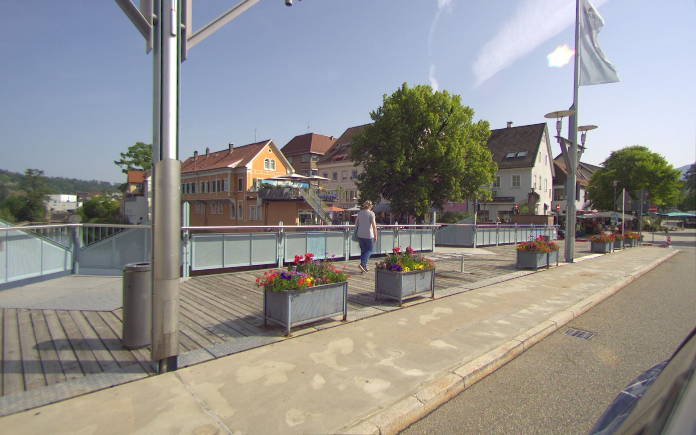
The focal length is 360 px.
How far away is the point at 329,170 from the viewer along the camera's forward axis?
209 feet

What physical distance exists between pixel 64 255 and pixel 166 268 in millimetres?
1920

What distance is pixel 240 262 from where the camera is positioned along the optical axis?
8.10m

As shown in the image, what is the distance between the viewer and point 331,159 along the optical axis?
6330cm

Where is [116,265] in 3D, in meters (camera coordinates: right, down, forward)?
(-4.60, 1.03, 7.29)

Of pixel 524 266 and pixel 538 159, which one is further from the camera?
pixel 538 159

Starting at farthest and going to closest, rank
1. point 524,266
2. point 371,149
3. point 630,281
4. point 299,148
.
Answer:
point 299,148
point 371,149
point 524,266
point 630,281

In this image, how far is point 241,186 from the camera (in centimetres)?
5046

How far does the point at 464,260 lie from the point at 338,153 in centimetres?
5409

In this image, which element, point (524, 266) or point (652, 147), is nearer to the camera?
point (524, 266)

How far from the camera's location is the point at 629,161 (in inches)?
1531

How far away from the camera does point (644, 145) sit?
1581 inches

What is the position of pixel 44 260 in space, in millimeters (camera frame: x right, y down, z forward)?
(-5469, 834, 6583)

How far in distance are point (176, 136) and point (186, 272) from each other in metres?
4.84

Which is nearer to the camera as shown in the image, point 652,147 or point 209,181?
point 652,147

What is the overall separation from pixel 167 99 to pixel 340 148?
63.1 meters

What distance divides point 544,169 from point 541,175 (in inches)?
74.6

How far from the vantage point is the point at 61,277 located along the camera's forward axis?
269 inches

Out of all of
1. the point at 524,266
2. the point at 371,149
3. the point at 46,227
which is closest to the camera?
the point at 46,227

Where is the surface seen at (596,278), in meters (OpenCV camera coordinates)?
(5.92, 1.46, 8.41)

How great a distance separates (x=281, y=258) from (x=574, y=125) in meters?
10.0

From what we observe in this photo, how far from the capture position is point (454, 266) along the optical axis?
9580 mm

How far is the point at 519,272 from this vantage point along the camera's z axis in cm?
889
